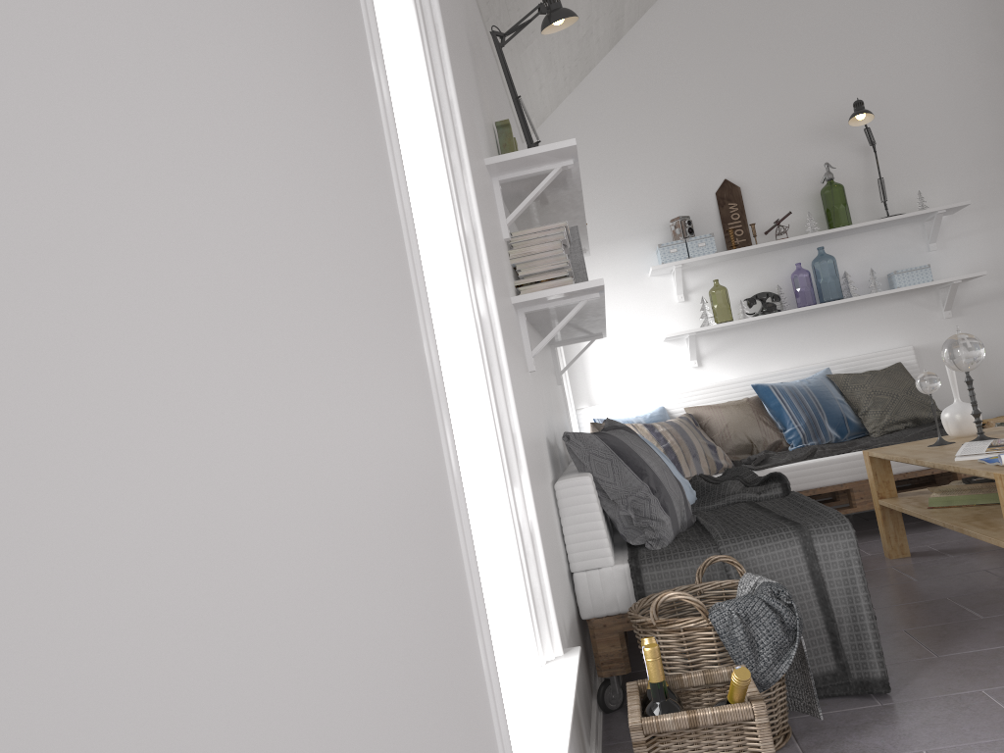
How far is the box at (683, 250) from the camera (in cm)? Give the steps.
Opposite edges: (657, 255), (715, 243)
Physical size ≈ 36.1 cm
Apparent size = sqrt((715 - 657)^2 + (255 - 243)^2) = 59 px
Focal length ≈ 870 px
Depth = focal length * physical size / apparent size = 870 * 36.1 / 59 = 532.3 cm
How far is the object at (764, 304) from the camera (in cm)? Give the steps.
Opposite edges: (742, 307), (781, 299)
Physical size ≈ 23.9 cm
Apparent size = sqrt((781 - 742)^2 + (307 - 299)^2) = 40 px
Depth = focal length * physical size / apparent size = 870 * 23.9 / 40 = 519.8 cm
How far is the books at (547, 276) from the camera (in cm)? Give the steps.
Opposite edges: (515, 281), (572, 270)
Physical size ≈ 18.8 cm
Apparent size = sqrt((572 - 515)^2 + (281 - 270)^2) = 58 px
Depth = focal length * physical size / apparent size = 870 * 18.8 / 58 = 282.0 cm
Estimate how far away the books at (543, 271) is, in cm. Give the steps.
Opposite edges: (515, 277), (572, 268)
Physical size ≈ 18.6 cm
Apparent size = sqrt((572 - 515)^2 + (277 - 268)^2) = 58 px
Depth = focal length * physical size / apparent size = 870 * 18.6 / 58 = 279.0 cm
